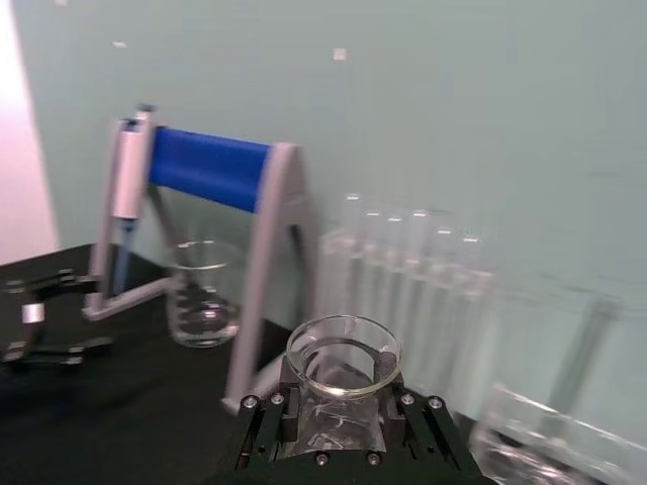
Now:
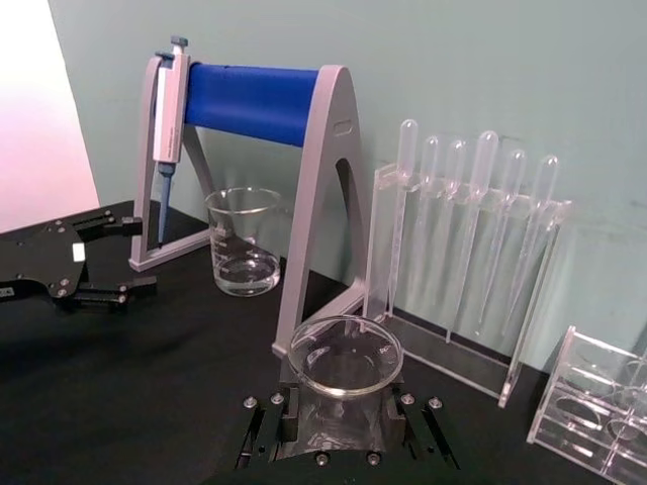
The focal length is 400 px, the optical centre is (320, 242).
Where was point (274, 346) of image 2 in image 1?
[224, 400]
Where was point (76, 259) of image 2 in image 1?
[29, 320]
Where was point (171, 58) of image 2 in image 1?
[135, 122]
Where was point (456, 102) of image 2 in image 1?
[396, 177]
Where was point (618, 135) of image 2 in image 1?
[527, 217]
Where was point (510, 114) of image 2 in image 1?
[440, 192]
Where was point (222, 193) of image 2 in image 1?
[183, 245]
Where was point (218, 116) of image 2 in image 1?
[180, 179]
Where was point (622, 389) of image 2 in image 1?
[541, 440]
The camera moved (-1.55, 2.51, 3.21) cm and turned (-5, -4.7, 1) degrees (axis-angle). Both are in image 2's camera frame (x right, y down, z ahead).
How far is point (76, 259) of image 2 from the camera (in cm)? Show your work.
Match in image 1: (29, 320)
Lens distortion: small
Corrected for the turn = (29, 320) rotated by (5, 4.7, -1) degrees = (81, 286)
Parallax in y = 286 - 259 = 27 px
Pixels from centre = 286 - 242 = 44 px
Depth = (focal length * move down - pixels from centre * move ahead) / parallax = (400 * 2.51 - 44 * 3.21) / 27 = (1004 - 141.24) / 27 = 862.76 / 27 = 32.0 cm
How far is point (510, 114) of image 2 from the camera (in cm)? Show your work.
Match in image 1: (440, 192)
Lens distortion: small
Corrected for the turn = (440, 192) rotated by (5, 4.7, -1) degrees = (478, 152)
Parallax in y = 152 - 114 = 38 px
Pixels from centre = 152 - 242 = -90 px
Depth = (focal length * move down - pixels from centre * move ahead) / parallax = (400 * 2.51 - (-90) * 3.21) / 38 = (1004 - (-288.9)) / 38 = 1292.9 / 38 = 34.0 cm
